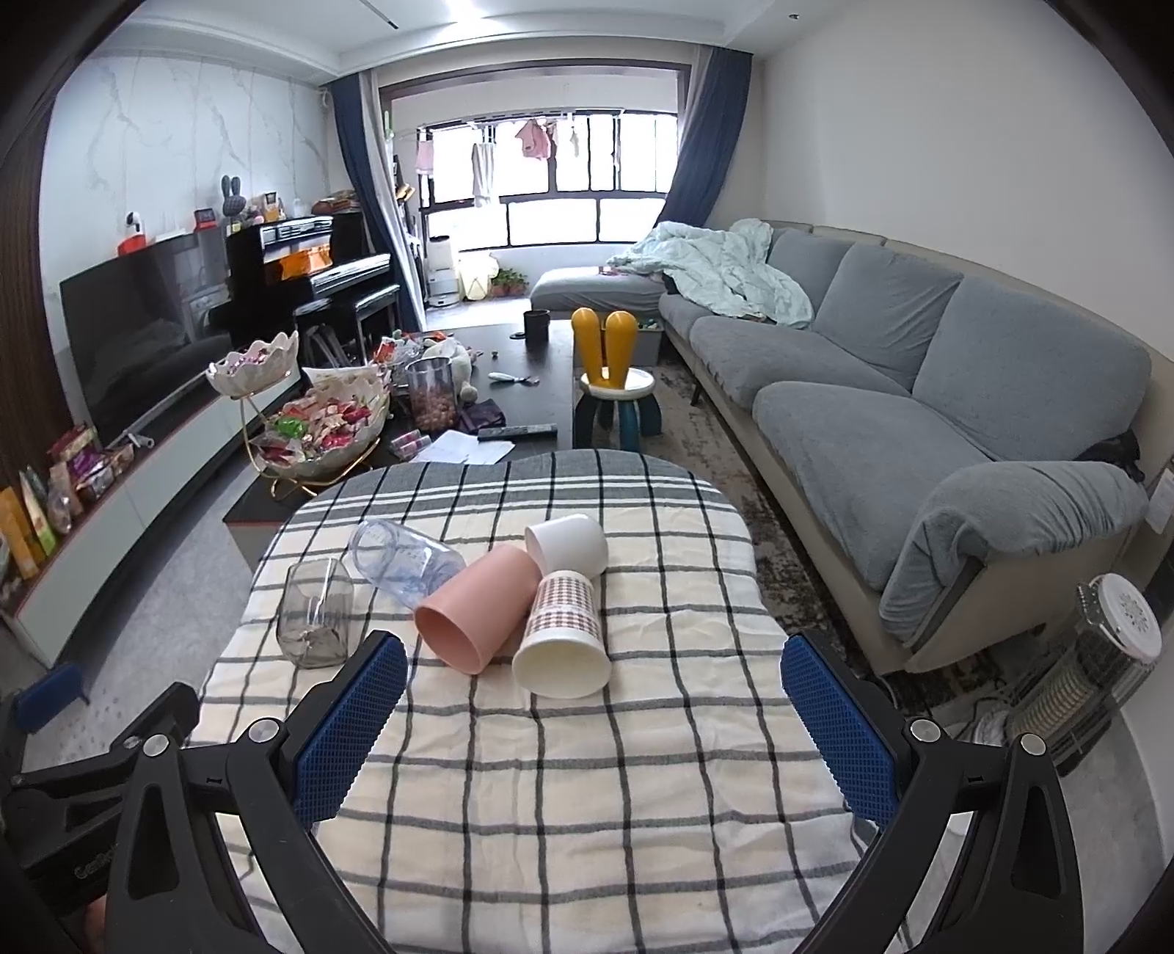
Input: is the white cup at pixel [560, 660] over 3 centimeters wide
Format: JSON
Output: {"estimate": true}
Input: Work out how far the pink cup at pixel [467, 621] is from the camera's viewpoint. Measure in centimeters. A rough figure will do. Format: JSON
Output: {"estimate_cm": 32}
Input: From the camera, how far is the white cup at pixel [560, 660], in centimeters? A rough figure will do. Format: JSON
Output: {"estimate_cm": 32}
